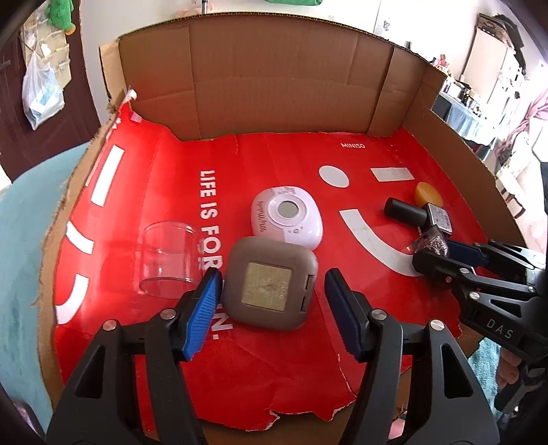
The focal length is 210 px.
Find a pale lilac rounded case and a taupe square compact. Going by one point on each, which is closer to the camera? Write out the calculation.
Pale lilac rounded case: at (288, 216), depth: about 13.3 cm
Taupe square compact: at (271, 284), depth: about 10.3 cm
Depths: 10.3 < 13.3
Answer: taupe square compact
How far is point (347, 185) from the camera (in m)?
0.192
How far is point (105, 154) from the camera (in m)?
0.118
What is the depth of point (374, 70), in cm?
17.5
